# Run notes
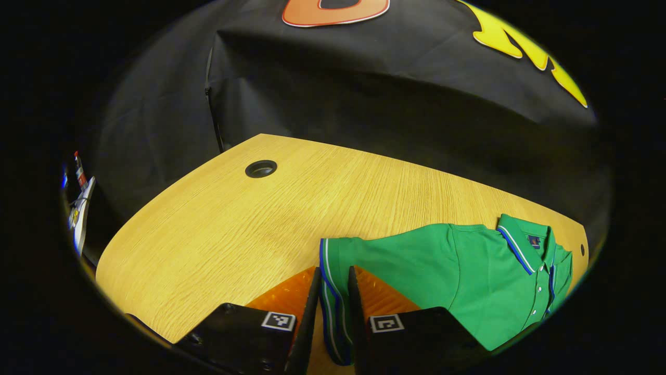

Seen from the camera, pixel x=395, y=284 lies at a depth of 114 millimetres.
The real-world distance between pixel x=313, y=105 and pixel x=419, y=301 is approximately 394 millimetres.
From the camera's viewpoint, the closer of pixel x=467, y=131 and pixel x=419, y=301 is pixel x=419, y=301.
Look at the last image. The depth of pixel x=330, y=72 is 252 millimetres.
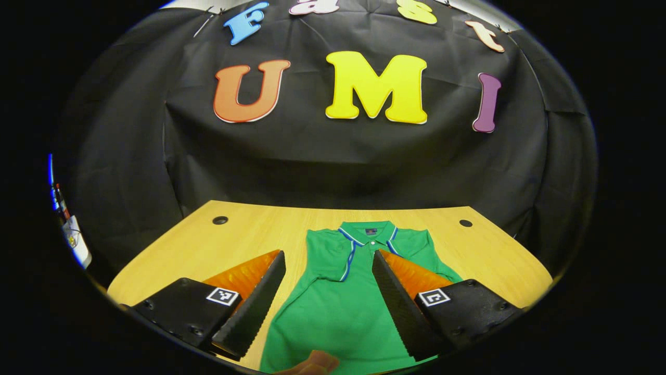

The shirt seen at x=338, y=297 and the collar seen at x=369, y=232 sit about 234 millimetres from each other.
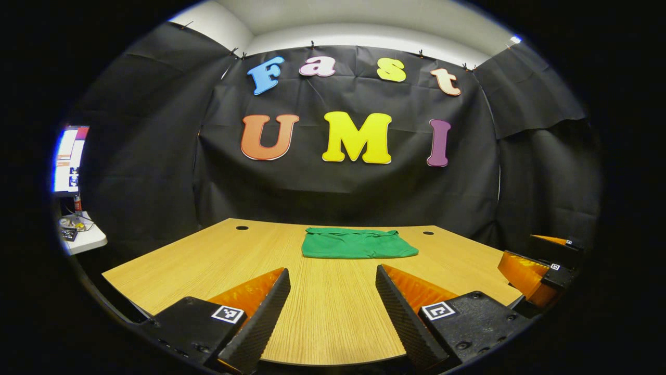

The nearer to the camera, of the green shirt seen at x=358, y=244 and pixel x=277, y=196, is the green shirt seen at x=358, y=244.
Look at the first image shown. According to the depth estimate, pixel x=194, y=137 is 404 millimetres from the camera.
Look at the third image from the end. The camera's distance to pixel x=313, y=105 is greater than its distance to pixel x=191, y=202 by 143 millimetres.
